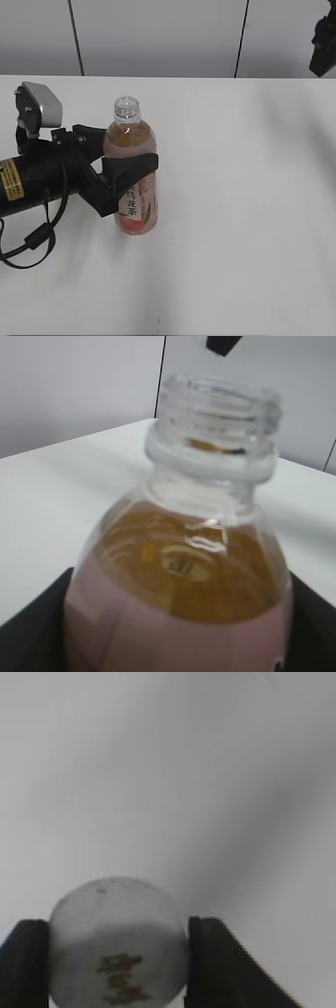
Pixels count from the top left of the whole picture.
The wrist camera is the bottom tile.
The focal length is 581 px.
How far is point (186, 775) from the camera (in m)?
0.313
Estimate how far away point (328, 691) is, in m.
0.314
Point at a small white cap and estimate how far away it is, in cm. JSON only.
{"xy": [120, 950], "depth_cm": 10.3}
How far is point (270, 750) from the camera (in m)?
0.315
